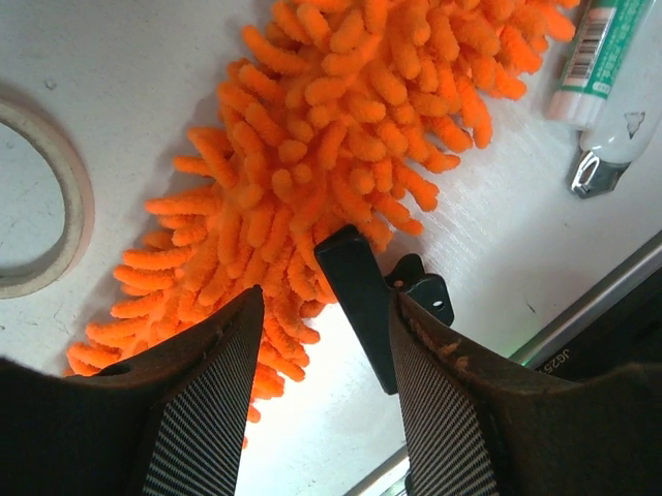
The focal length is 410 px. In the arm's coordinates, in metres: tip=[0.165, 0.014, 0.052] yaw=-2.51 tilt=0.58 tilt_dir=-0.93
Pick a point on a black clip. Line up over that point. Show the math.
Black clip: at (345, 257)
Where the gripper would land: (326, 286)
Gap right in the picture ≈ 0.007 m
Gap up in the picture ≈ 0.012 m
Picture right, in the arm's axes = (cos(yaw), sin(yaw)) = (cos(-2.51), sin(-2.51)) = (-0.807, -0.590)
Picture up, in the arm's axes = (-sin(yaw), cos(yaw)) = (0.590, -0.807)
Move = gap right × picture right + gap up × picture up = 0.007 × (-0.807, -0.590) + 0.012 × (0.590, -0.807) = (0.001, -0.014) m
New position = tip + move = (0.165, 0.014) + (0.001, -0.014) = (0.166, 0.000) m
Distance to move = √(0.001² + (-0.014)²) = 0.014 m
Lined up to begin with (within 0.02 m)? 0.014 < 0.02, so yes
